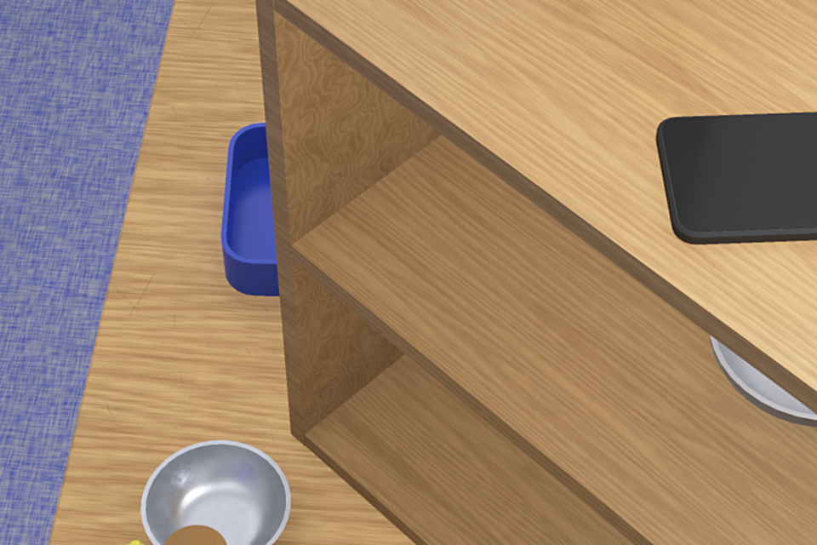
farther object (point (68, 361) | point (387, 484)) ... point (68, 361)
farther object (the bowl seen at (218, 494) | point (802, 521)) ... the bowl seen at (218, 494)
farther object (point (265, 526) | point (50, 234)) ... point (50, 234)
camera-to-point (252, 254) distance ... 131.0 centimeters
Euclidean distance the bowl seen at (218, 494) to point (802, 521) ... 41.1 centimeters
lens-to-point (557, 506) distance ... 117.0 centimeters
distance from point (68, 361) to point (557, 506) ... 99.4 centimeters
